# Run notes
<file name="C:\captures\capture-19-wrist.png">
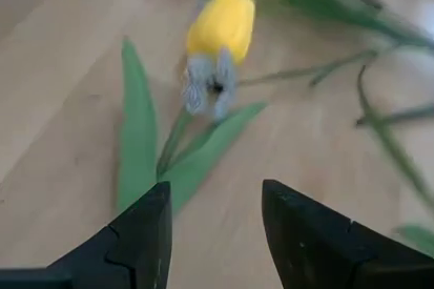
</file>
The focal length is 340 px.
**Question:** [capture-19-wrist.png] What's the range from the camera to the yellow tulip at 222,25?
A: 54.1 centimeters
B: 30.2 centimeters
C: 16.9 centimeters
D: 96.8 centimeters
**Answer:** C

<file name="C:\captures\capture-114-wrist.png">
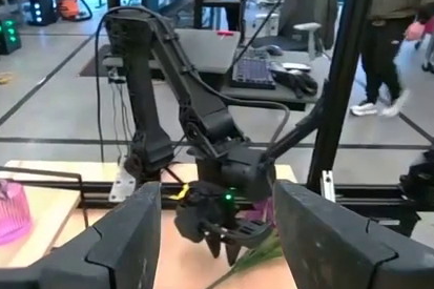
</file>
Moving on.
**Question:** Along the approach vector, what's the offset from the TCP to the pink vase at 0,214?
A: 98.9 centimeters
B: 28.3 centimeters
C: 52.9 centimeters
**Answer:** B

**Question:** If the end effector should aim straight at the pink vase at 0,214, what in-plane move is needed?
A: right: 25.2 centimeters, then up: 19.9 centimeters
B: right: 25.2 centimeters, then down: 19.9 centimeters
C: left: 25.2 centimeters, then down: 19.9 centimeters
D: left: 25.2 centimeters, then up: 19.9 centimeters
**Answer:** C

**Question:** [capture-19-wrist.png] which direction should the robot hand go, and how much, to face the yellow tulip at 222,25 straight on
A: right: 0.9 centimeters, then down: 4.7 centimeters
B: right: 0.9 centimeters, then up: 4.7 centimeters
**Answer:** B

